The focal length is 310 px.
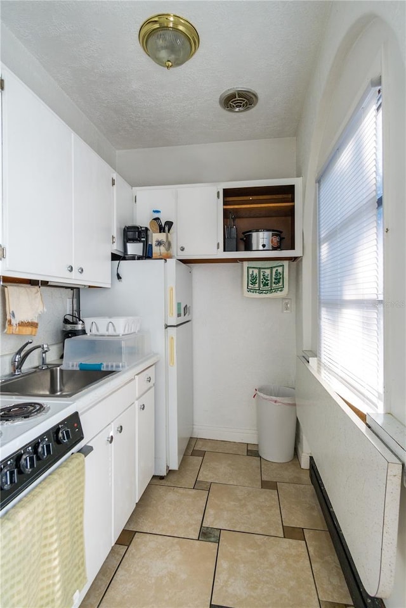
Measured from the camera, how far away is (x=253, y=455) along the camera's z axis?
8.64 ft

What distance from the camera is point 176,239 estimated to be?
2.53 metres

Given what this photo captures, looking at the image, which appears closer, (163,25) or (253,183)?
(163,25)

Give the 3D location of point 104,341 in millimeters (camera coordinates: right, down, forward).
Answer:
(-602, 228, 1898)

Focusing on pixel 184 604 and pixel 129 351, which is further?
pixel 129 351

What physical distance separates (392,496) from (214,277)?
7.36 feet

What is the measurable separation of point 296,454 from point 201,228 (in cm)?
206

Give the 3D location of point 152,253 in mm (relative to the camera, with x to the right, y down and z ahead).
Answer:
(-392, -397, 2404)

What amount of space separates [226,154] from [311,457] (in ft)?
8.70

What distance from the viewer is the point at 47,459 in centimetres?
101

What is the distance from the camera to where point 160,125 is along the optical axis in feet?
8.38

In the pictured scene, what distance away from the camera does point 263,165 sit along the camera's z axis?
9.14ft

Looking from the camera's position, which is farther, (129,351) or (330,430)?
(129,351)

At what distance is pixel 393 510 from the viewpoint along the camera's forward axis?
0.83m

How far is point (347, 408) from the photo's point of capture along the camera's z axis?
1.21m

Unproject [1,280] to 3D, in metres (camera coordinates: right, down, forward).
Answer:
(-1.02, -0.12, 1.56)

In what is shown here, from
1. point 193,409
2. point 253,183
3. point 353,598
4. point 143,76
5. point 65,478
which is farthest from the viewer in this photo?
point 193,409

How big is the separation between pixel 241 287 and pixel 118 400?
1616 mm

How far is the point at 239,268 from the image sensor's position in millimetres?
2850

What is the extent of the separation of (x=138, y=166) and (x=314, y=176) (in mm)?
1687

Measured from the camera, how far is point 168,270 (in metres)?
2.25

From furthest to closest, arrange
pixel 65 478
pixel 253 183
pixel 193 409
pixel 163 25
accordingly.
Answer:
pixel 193 409, pixel 253 183, pixel 163 25, pixel 65 478

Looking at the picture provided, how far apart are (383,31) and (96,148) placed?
2.18 m
